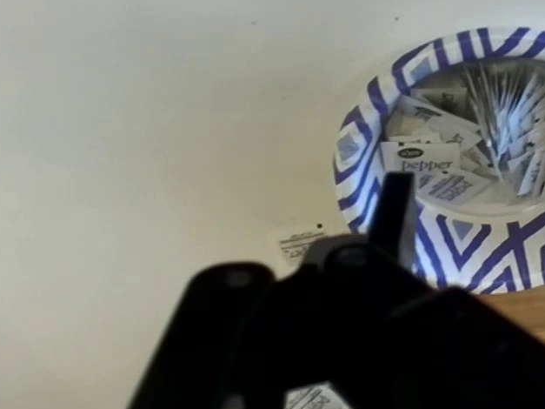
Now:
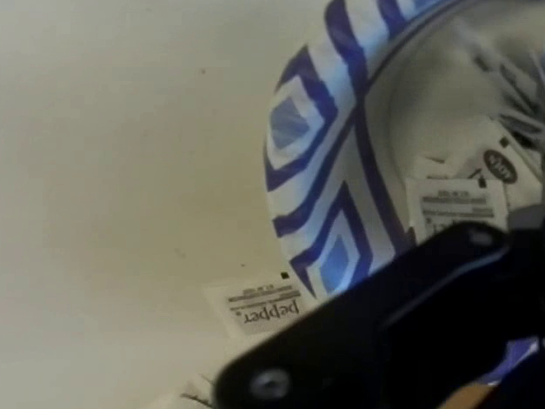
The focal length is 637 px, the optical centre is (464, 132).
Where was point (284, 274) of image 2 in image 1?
[320, 225]
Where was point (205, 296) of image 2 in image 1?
[266, 239]
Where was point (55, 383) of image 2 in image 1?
[152, 301]
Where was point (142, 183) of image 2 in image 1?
[235, 165]
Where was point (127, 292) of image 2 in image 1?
[214, 237]
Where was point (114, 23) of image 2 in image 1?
[234, 70]
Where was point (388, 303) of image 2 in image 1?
on the gripper
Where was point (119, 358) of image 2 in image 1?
hidden
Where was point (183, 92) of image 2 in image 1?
[270, 111]
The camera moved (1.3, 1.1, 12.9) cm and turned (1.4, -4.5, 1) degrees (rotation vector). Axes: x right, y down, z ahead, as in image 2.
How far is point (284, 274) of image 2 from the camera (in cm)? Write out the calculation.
Same point in image 1: (320, 225)
Lens distortion: small
With the camera's turn undone = (320, 225) rotated by (-1.4, 4.5, -1) degrees = (373, 242)
Shift in x = 373 - 284 = 89 px
Pixels from centre = 373 - 464 = -91 px
Depth = (focal length * move right - pixels from centre * move ahead) / shift = (637 * 1.3 - (-91) * 12.9) / 89 = (828.1 - (-1173.9)) / 89 = 2002 / 89 = 22.5 cm
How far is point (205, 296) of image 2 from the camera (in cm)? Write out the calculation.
Same point in image 1: (266, 239)
Lens distortion: small
With the camera's turn undone = (266, 239) rotated by (-1.4, 4.5, -1) degrees = (321, 256)
Shift in x = 321 - 205 = 116 px
Pixels from centre = 321 - 464 = -143 px
Depth = (focal length * move right - pixels from centre * move ahead) / shift = (637 * 1.3 - (-143) * 12.9) / 116 = (828.1 - (-1844.7)) / 116 = 2672.8 / 116 = 23.0 cm
